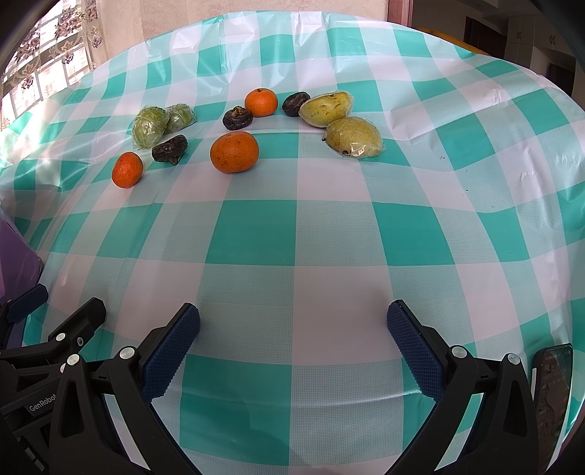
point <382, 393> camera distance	3.4 inches
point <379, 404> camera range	3.3 inches
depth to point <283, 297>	4.8 inches
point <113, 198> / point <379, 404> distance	11.1 inches
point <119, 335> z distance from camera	4.0 inches
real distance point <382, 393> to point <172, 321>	4.2 inches
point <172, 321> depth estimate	3.4 inches
